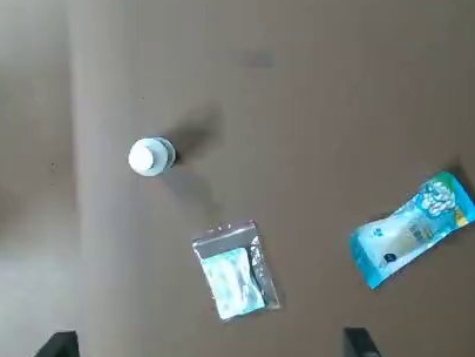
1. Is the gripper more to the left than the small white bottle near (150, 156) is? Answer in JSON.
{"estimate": false}
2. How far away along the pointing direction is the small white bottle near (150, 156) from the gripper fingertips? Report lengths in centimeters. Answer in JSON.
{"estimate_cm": 37.3}
